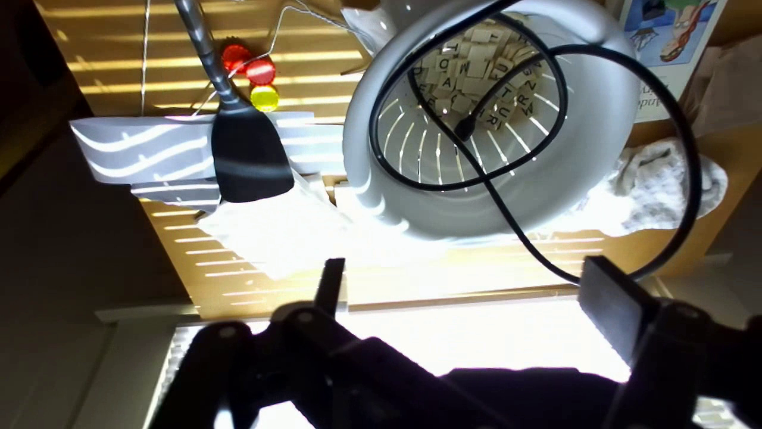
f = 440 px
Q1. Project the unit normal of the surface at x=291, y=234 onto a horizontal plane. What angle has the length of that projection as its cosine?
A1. around 87 degrees

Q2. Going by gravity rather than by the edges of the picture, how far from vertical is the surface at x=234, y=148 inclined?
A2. around 61 degrees

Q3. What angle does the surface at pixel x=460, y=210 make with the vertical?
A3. around 9 degrees

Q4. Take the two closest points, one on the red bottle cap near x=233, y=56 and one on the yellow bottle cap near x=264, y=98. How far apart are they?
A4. around 0.8 inches

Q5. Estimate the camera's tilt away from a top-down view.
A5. around 42 degrees

